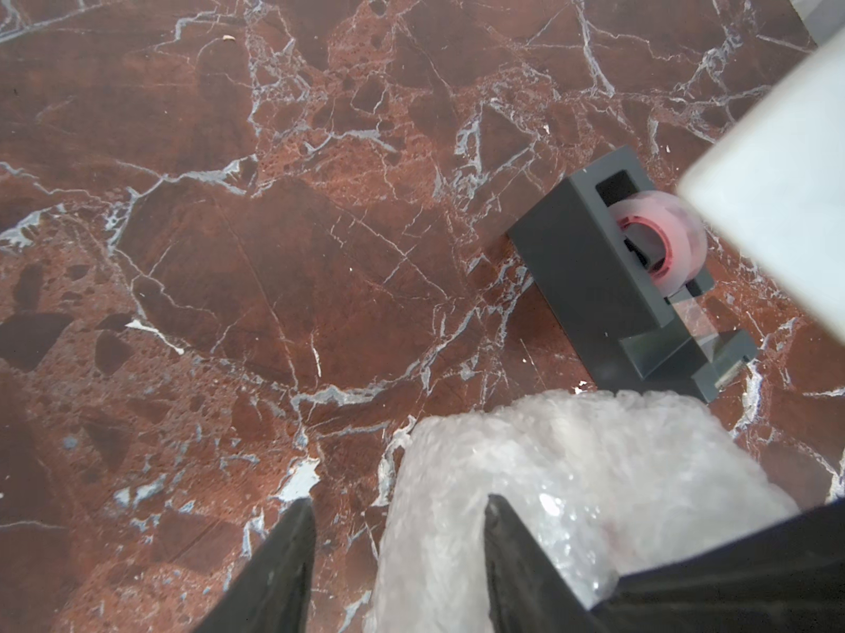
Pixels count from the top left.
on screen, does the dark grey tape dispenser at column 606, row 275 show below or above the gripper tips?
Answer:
The dark grey tape dispenser at column 606, row 275 appears above the gripper tips in the image.
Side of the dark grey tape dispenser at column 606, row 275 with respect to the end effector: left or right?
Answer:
Right, judging by the image.
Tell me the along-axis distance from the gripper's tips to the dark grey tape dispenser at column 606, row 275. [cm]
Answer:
Something like 9.8 centimetres.
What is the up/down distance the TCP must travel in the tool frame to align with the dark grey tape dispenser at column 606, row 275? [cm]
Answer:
Moving 2.7 centimetres up aligns it.
